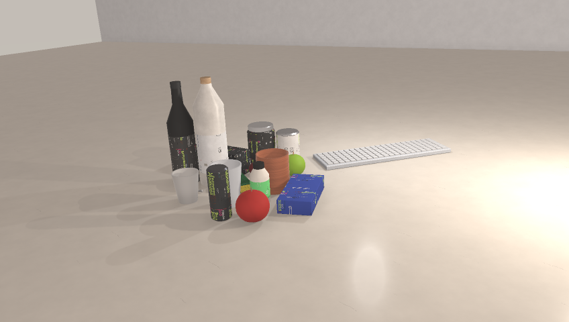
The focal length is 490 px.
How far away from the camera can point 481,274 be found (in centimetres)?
95.0

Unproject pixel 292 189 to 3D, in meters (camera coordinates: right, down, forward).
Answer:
(0.022, 0.075, 1.291)

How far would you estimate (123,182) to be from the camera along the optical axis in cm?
150.0

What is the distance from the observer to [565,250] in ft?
3.337

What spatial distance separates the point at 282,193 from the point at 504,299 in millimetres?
582

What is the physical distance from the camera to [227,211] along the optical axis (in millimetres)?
1213

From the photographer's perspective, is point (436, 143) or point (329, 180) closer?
point (329, 180)

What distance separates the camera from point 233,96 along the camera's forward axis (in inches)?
103.44

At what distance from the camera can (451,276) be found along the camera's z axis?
37.35 inches

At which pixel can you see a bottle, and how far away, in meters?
[260, 178], 1.273 meters

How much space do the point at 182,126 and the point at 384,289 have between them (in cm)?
75.0

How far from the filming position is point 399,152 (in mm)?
1596

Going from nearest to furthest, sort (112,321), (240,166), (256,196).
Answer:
(112,321)
(256,196)
(240,166)

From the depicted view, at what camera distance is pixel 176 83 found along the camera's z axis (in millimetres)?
1375

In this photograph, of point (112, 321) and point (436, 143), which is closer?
point (112, 321)

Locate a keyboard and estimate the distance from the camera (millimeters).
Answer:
[380,153], 1592 millimeters

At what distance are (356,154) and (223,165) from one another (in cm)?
54.7

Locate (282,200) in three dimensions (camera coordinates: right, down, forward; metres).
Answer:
(-0.006, 0.099, 1.230)

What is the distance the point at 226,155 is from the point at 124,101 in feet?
4.664
